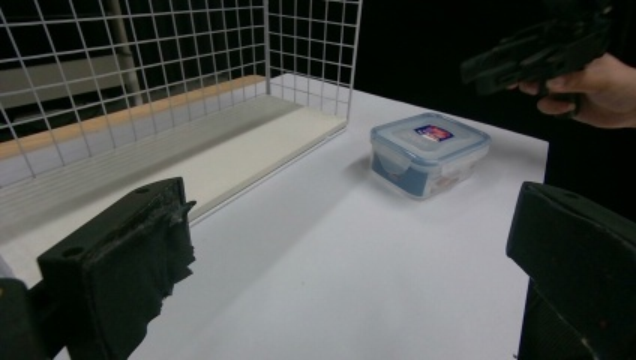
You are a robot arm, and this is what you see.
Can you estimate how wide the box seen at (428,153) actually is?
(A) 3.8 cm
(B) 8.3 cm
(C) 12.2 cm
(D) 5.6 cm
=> C
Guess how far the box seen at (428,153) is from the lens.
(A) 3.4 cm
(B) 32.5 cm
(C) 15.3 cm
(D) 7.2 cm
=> B
